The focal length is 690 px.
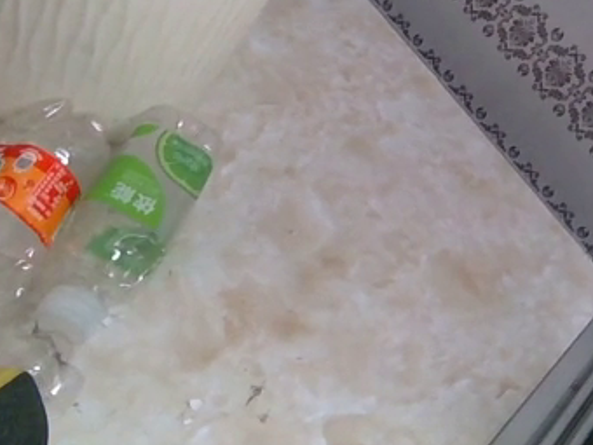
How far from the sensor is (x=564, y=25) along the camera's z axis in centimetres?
67.4

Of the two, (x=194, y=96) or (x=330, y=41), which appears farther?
(x=330, y=41)

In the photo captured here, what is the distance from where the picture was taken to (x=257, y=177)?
0.539 m

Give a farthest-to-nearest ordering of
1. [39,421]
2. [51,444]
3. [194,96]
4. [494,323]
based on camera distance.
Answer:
[494,323] → [194,96] → [51,444] → [39,421]

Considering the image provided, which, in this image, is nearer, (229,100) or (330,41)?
(229,100)

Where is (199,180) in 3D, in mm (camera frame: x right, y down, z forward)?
(-61, -27, 448)

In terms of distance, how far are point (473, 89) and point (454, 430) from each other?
0.427 m

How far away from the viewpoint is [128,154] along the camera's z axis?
43.4 cm

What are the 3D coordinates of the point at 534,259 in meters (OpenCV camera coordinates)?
(0.224, 0.035, 0.630)

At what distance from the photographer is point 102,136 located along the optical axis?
0.438 meters

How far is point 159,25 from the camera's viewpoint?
397 millimetres

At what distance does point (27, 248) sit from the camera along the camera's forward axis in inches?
15.45

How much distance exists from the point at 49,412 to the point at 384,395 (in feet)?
0.701

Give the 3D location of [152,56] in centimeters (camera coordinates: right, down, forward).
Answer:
(-8.7, -10.1, 42.2)

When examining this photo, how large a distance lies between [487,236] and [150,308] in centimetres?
31.7

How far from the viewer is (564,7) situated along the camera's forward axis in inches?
26.26

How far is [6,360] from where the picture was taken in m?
0.358

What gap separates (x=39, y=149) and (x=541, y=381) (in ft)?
1.355

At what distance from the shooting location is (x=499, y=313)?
0.573m

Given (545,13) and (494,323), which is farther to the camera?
(545,13)

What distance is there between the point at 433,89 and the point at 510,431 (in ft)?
1.160

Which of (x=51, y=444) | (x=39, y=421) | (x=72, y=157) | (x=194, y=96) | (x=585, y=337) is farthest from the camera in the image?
(x=585, y=337)

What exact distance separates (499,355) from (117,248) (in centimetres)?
31.4
